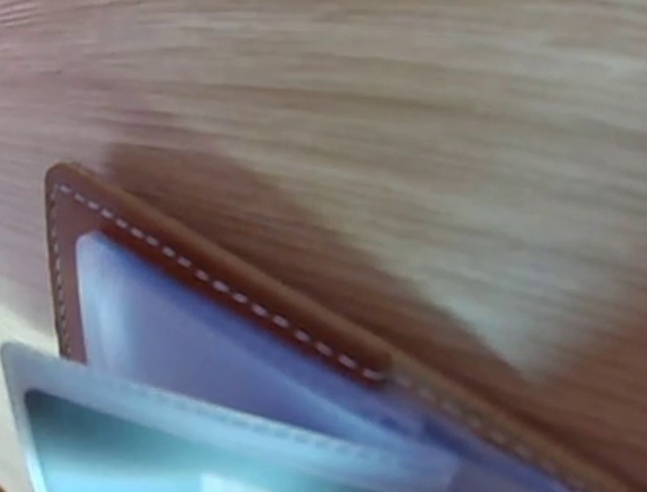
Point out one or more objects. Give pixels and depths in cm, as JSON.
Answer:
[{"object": "holder", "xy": [225, 285], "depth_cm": 8.3}]

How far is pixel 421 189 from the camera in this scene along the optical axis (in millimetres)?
66

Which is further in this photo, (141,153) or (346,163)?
(141,153)

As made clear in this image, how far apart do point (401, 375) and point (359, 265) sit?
12 millimetres

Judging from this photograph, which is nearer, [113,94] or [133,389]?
[133,389]

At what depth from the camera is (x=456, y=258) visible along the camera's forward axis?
0.067 metres

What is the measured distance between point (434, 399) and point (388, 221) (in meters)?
0.019

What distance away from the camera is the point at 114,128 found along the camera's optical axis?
0.093 metres

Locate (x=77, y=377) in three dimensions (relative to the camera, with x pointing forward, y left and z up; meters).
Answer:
(0.072, 0.027, -0.014)

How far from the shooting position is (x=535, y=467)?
65 millimetres

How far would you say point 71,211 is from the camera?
97 millimetres

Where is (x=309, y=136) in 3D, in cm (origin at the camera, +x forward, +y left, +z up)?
(7.2, 0.2, 1.1)

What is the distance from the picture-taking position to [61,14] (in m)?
0.093

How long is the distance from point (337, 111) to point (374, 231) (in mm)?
13

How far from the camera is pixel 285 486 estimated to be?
7.2cm

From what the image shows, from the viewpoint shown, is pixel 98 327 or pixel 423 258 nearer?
pixel 423 258

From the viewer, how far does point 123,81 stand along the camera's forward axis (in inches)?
3.49

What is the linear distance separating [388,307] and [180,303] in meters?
0.027
